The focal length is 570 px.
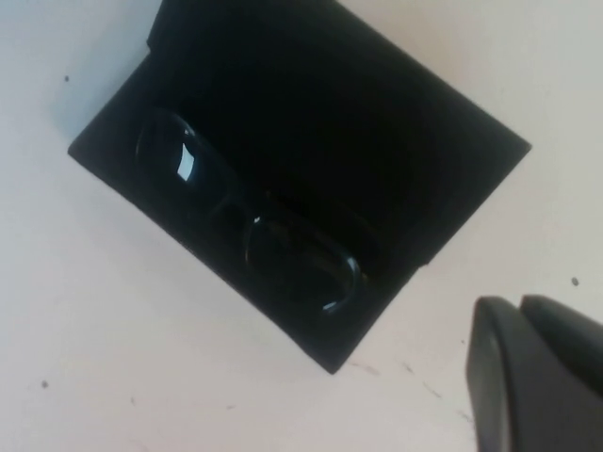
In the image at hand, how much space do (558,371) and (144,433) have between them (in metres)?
0.266

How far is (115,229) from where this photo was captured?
32.7 centimetres

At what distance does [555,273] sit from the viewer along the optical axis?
306 millimetres

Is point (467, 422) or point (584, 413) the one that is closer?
point (584, 413)

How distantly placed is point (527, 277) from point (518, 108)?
94 millimetres

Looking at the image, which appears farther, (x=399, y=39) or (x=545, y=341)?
(x=399, y=39)

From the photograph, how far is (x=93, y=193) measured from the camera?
0.331m

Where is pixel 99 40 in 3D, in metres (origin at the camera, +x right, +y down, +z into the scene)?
(-0.119, -0.118, 0.342)

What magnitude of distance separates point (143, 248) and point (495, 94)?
0.707ft

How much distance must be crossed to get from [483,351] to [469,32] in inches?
10.46

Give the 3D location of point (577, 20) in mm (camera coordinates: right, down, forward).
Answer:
(157, -123, 325)

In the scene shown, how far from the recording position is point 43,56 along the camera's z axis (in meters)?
0.344

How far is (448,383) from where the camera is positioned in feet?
0.983

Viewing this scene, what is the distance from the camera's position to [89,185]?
0.332 metres

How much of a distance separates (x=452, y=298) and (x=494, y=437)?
0.210m

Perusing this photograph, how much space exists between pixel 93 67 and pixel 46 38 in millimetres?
36

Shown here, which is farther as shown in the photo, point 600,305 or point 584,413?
point 600,305

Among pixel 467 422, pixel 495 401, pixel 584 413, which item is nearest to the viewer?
pixel 584 413

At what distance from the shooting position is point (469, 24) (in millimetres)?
330

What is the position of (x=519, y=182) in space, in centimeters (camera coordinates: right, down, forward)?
(12.0, -3.1, 31.5)

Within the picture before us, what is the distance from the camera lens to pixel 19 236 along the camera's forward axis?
1.087ft

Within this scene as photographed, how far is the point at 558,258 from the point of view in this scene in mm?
307

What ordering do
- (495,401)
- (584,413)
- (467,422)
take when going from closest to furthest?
(584,413), (495,401), (467,422)
